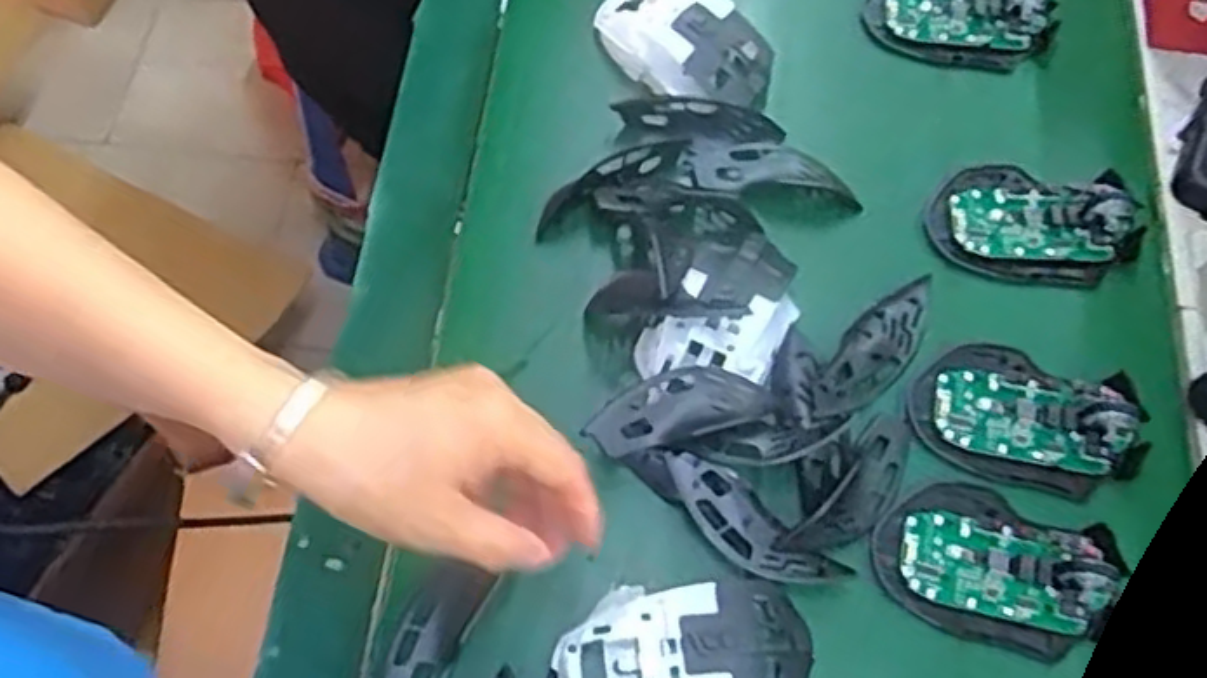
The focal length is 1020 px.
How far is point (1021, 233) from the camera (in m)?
0.563
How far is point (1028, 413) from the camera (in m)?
0.514
